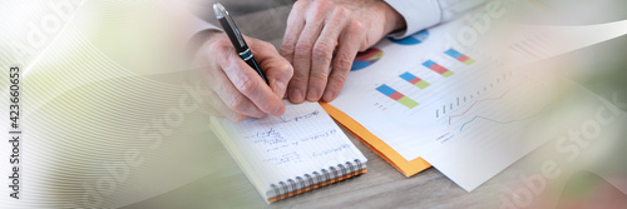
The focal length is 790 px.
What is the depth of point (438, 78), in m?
1.045
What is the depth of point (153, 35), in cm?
101.1
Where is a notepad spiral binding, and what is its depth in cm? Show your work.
Pixel: (316, 180)
Endpoints: (267, 195), (365, 165)
Apparent size = √((365 − 267)² + (195 − 165)²) = 102 px
Real size ≈ 11.2 cm
Depth = focal length × real size ÷ apparent size = 790 × 11.2 ÷ 102 = 86.7 cm
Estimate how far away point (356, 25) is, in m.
1.092
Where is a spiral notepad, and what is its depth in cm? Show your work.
Pixel: (291, 150)
Endpoints: (222, 143), (366, 160)
Apparent size = √((366 − 222)² + (160 − 143)²) = 145 px
Real size ≈ 16.7 cm
Depth = focal length × real size ÷ apparent size = 790 × 16.7 ÷ 145 = 91.0 cm
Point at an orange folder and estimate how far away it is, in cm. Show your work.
Pixel: (376, 143)
Endpoints: (320, 104), (419, 172)
Apparent size = √((419 − 320)² + (172 − 104)²) = 120 px
Real size ≈ 14.0 cm
Depth = focal length × real size ÷ apparent size = 790 × 14.0 ÷ 120 = 92.2 cm
